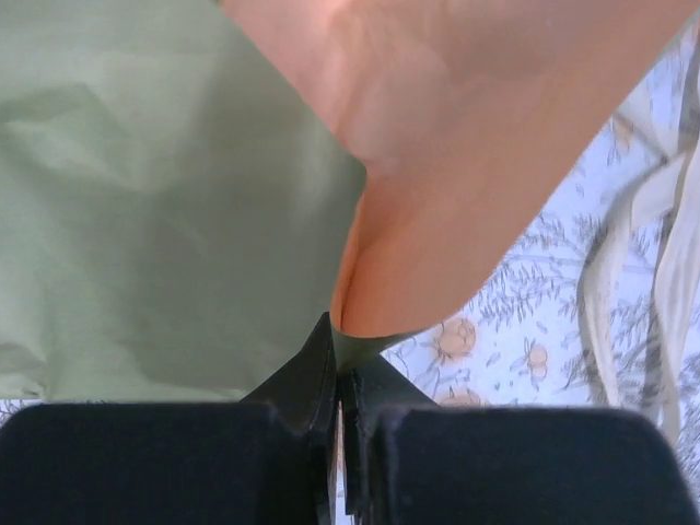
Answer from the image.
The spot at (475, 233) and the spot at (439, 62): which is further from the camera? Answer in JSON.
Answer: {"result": "spot at (439, 62)"}
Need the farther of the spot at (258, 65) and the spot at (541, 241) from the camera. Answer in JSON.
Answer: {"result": "spot at (541, 241)"}
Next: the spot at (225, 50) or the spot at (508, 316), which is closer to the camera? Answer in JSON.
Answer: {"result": "spot at (225, 50)"}
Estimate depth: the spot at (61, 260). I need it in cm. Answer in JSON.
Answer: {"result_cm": 17.4}
